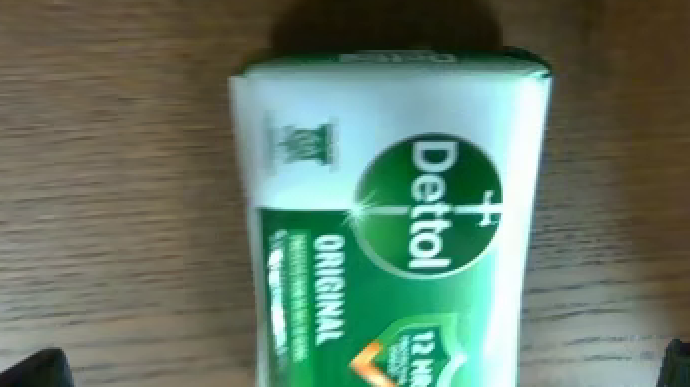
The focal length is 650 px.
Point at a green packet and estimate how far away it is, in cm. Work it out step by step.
Location: (390, 137)
Edges: (254, 265), (526, 244)
Size in pixels = √((526 - 254)² + (265 - 244)²) = 273 px
Real size ≈ 5.1 cm
Depth = focal length · real size / size in pixels = 650 · 5.1 / 273 = 12.1 cm
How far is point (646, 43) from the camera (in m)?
0.137
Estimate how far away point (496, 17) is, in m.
0.134
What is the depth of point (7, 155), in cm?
13.8
